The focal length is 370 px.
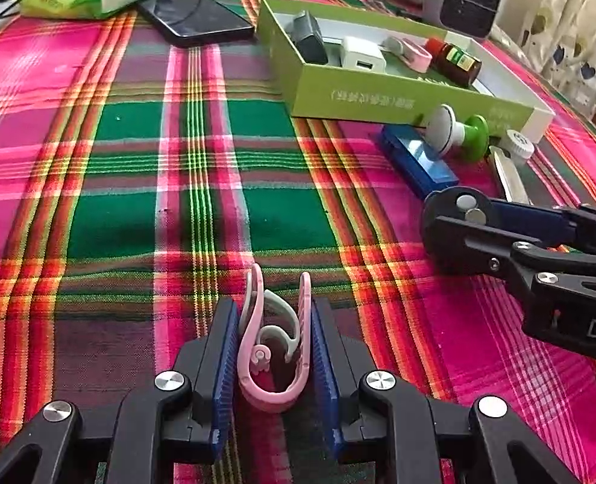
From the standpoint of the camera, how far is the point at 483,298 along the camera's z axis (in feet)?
0.511

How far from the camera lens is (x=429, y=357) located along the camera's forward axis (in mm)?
132

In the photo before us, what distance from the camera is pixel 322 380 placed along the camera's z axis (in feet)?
0.282

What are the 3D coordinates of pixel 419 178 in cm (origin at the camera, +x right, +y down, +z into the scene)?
(6.3, -3.2, 18.4)

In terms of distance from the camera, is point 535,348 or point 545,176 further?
point 545,176

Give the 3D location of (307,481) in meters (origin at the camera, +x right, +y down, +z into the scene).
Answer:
(0.004, 0.074, 0.098)

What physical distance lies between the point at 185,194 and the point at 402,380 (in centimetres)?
11.9

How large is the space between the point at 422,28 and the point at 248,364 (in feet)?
1.157

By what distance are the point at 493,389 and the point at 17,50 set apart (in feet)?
1.283

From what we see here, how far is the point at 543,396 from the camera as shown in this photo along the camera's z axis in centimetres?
12.8

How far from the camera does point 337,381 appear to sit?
79 mm

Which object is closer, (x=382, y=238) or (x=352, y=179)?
(x=382, y=238)

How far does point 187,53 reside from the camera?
24.2 centimetres

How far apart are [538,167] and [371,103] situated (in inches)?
6.24

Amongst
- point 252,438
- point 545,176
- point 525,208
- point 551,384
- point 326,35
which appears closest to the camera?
point 252,438

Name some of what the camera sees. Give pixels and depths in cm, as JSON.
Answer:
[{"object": "pink clip", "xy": [273, 346], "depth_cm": 11.7}]

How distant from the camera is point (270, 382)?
112mm

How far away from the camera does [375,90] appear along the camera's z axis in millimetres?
203
